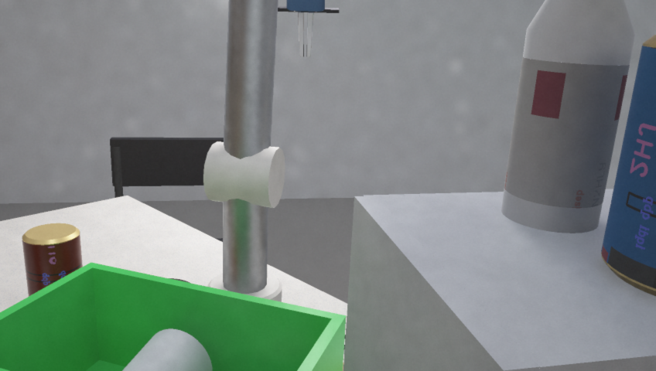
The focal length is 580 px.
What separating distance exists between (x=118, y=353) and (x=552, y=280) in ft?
1.783

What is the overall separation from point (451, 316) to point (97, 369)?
21.53 inches

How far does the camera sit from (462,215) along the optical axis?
1.142 feet

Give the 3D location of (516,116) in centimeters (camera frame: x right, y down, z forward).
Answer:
(10.9, -4.0, 33.7)

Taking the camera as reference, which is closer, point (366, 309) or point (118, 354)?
point (366, 309)

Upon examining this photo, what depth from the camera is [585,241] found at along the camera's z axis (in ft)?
1.037

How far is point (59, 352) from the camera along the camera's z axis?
609 mm

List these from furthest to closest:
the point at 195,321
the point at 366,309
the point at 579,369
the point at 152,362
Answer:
the point at 195,321 → the point at 152,362 → the point at 366,309 → the point at 579,369

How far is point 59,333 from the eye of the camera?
0.607 metres

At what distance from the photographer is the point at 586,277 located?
0.892 feet

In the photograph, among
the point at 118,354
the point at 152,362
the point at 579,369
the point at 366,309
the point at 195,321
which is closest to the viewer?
the point at 579,369

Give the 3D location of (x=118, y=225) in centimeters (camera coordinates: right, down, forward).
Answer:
(-39.1, 7.4, 108.8)

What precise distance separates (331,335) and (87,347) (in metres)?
0.301

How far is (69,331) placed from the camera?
0.620m

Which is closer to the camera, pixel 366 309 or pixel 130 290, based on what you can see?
pixel 366 309

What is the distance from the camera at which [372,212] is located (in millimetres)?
344

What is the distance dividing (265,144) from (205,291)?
218 mm

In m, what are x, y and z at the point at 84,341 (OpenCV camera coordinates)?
(-0.270, 0.173, 0.646)

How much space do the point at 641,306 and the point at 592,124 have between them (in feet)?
0.344

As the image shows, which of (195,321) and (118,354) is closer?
(195,321)

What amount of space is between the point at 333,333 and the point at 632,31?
0.352 m

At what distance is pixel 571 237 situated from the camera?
12.62 inches

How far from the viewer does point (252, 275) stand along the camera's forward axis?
77.6 cm
